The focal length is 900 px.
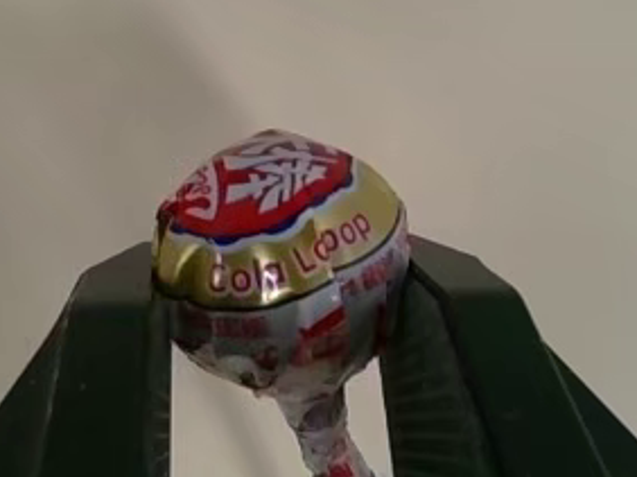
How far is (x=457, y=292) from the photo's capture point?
0.258ft

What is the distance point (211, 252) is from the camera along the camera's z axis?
8.3 cm

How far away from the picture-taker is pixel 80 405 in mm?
67

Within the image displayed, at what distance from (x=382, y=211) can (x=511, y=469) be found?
31 millimetres

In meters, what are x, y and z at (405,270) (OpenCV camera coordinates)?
(0.008, 0.003, 0.088)

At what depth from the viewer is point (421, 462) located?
8.0cm

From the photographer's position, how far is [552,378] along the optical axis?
0.232 ft

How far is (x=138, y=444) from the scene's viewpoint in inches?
2.54

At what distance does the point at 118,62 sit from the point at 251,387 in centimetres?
5.5

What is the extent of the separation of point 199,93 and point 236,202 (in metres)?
0.040

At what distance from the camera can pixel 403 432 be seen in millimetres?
87

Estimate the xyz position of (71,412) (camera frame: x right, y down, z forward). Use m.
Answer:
(-0.019, 0.013, 0.066)

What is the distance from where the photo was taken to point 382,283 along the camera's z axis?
0.282 feet

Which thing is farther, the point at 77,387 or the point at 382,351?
the point at 382,351

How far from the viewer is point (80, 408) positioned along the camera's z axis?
67 mm

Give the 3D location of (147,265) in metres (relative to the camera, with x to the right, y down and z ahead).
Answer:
(-0.017, 0.003, 0.085)
